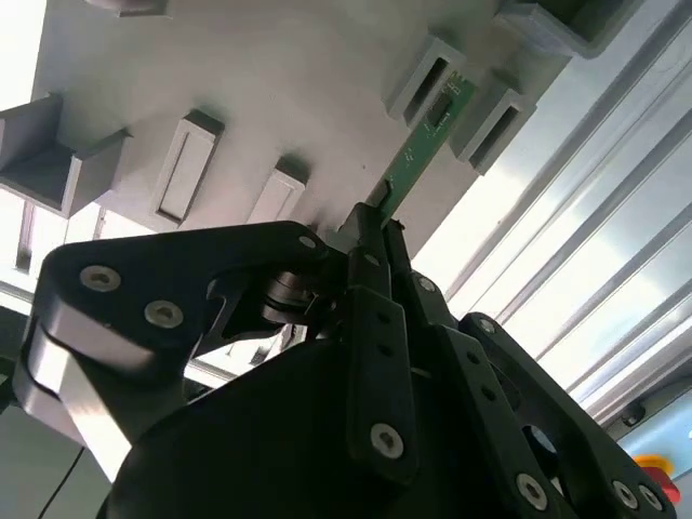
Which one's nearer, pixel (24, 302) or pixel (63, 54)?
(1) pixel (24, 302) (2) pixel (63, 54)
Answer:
(2)
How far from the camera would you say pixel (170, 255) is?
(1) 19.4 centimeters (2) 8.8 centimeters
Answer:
(2)
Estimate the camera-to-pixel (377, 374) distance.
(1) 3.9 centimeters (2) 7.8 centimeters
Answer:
(2)
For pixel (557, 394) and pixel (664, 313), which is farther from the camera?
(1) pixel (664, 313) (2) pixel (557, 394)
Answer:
(1)
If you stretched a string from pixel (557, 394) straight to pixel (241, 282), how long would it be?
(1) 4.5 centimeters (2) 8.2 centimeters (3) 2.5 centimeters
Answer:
(2)
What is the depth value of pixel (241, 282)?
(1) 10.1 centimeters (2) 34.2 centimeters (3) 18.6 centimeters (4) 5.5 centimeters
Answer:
(1)
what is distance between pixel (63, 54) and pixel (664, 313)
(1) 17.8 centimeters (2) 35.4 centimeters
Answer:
(2)
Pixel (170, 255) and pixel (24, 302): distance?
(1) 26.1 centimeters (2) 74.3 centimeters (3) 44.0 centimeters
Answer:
(1)
